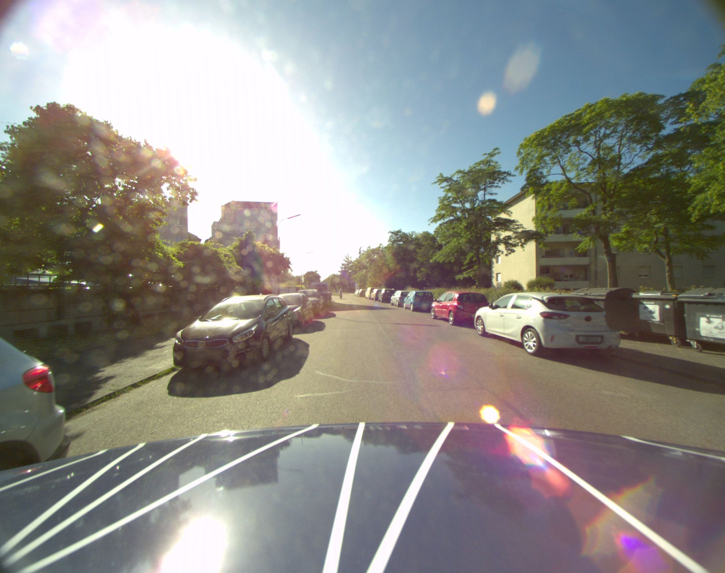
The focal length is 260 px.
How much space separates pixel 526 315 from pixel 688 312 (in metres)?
3.44

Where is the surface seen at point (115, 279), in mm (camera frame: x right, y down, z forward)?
(-8845, -231, 9437)

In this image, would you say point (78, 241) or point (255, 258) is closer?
point (78, 241)

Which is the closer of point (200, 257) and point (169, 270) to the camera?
point (169, 270)

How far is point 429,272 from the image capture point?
50.1 meters

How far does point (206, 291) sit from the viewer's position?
17.0 m

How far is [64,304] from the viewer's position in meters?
9.10

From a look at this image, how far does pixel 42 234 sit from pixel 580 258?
41.2 meters

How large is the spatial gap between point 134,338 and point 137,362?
3.13 metres

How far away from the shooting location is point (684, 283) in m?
29.8

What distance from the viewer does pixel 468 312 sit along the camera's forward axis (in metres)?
10.6

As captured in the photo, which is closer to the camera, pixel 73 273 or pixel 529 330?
pixel 529 330

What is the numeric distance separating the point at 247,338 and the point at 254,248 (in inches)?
729

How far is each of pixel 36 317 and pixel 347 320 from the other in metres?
11.1

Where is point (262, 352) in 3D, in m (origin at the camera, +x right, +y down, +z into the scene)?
(-2.19, 1.45, 5.73)

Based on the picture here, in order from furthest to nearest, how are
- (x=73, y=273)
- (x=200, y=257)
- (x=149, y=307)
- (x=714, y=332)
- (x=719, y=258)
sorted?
(x=719, y=258) > (x=200, y=257) > (x=149, y=307) > (x=73, y=273) > (x=714, y=332)

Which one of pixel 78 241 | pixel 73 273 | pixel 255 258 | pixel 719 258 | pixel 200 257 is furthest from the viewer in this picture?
pixel 719 258

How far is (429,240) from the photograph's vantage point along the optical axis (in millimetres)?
55422

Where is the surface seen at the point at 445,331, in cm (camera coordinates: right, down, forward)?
(324, 175, 1020)

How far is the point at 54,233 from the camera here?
7.50m

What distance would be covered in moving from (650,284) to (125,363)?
148 feet

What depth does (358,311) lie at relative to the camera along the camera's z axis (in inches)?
747

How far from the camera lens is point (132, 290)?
36.9 feet
